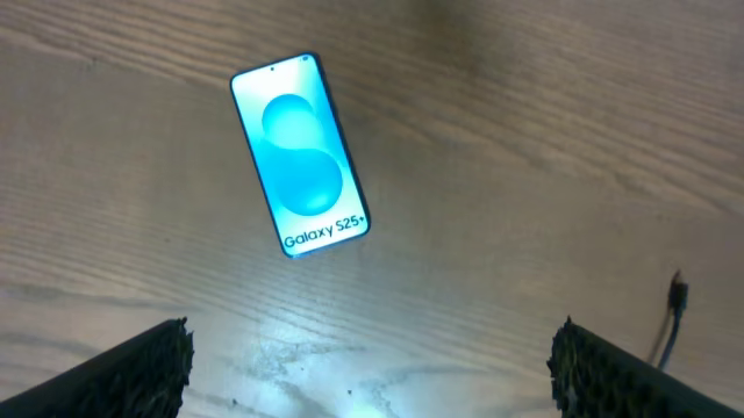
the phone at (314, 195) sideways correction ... Left: 4.8 centimeters.
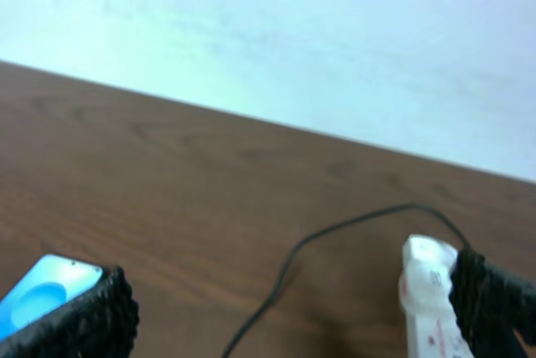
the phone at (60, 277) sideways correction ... Left: 22.5 centimeters.
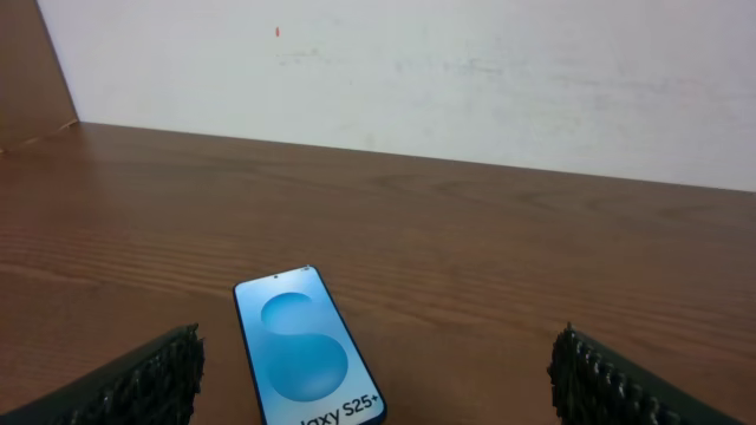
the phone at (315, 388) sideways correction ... Left: 4.2 centimeters.
